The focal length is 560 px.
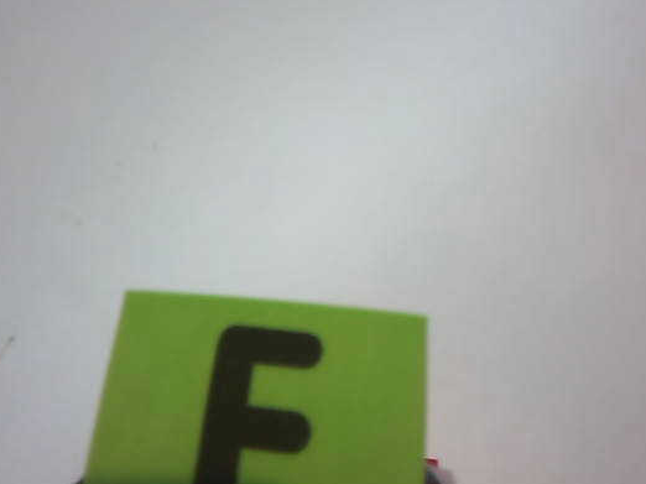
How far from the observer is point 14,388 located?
0.242 meters

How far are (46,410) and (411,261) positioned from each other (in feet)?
0.588

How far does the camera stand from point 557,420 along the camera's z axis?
0.249 m

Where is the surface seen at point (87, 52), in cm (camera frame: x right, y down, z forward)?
(-14.8, -11.9, 35.1)

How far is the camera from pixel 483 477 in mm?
235

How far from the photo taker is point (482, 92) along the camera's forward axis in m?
0.353

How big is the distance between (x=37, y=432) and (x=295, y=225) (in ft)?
0.485

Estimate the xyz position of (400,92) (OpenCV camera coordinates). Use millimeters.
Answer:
(48, -93, 348)

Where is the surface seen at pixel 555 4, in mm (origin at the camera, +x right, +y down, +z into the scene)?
(166, -170, 403)

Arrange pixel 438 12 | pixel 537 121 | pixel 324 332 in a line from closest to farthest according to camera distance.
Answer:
pixel 324 332, pixel 537 121, pixel 438 12

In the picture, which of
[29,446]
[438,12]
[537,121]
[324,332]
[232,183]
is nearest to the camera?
[324,332]

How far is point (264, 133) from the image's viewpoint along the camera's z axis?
325 mm

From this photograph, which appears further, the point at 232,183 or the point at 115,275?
the point at 232,183

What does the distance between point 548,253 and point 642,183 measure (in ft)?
0.263

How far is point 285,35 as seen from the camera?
0.371m

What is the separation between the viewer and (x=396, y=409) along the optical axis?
0.086m

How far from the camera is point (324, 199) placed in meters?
0.303

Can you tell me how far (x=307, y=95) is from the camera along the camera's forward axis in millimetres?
343

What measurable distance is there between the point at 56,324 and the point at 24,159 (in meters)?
0.104

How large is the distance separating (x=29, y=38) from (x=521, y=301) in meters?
0.334

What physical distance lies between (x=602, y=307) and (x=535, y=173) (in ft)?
0.276

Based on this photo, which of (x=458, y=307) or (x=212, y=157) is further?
(x=212, y=157)
